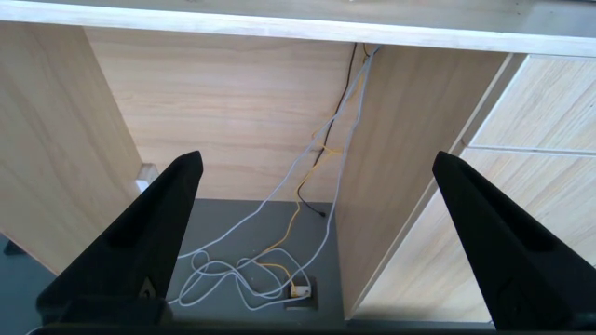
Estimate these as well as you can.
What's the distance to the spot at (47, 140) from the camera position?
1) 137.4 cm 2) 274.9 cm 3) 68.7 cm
3
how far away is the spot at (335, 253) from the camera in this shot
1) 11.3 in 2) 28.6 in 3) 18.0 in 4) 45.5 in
4
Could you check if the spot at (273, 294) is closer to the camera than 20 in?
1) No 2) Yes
1
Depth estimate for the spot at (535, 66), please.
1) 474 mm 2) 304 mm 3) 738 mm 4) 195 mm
2
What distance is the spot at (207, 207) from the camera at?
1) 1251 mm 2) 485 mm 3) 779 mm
1
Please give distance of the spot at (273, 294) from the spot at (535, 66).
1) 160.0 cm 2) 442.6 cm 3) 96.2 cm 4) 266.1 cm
3
